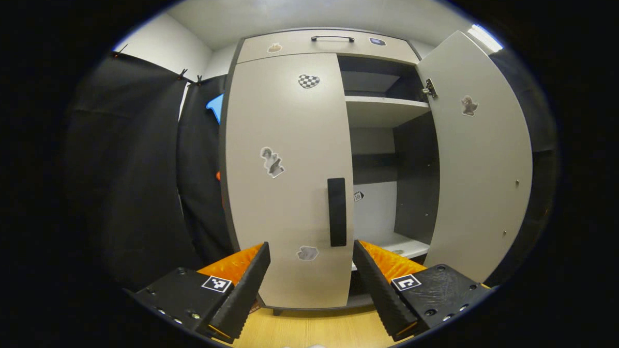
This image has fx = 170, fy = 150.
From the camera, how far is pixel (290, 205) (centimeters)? 31.1 centimeters
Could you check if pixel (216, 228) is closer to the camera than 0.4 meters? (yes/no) No
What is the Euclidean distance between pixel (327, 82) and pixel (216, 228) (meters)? 0.891 meters
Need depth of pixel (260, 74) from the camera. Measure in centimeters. 29.5 centimeters
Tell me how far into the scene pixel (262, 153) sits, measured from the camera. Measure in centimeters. 30.4 centimeters
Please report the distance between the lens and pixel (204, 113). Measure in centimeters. 72.6 centimeters
